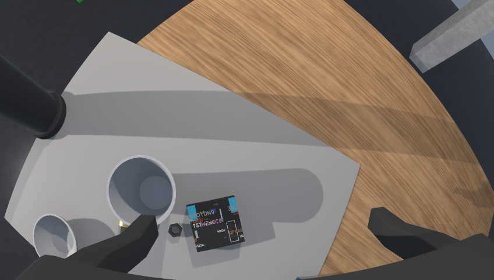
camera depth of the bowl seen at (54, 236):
28 cm
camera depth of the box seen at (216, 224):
33 cm
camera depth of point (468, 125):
166 cm
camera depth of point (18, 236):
77 cm
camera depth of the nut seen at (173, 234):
33 cm
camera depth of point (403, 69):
53 cm
